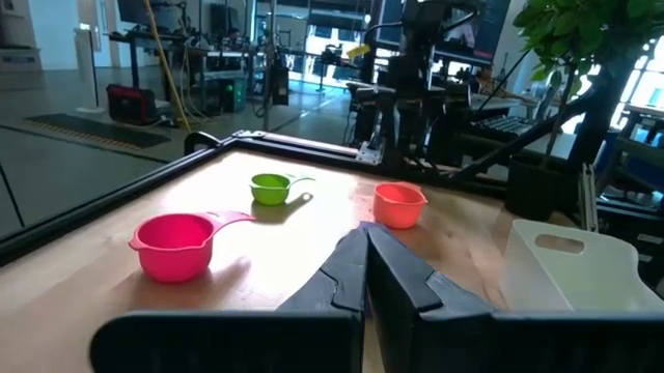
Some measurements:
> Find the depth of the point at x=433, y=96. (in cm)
around 53.4 centimeters
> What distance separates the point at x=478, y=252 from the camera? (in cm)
around 50.2 centimeters
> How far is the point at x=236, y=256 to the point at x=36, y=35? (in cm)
around 641.9 centimeters
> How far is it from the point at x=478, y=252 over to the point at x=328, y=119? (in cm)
around 378.6 centimeters
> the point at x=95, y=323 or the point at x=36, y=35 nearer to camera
the point at x=95, y=323
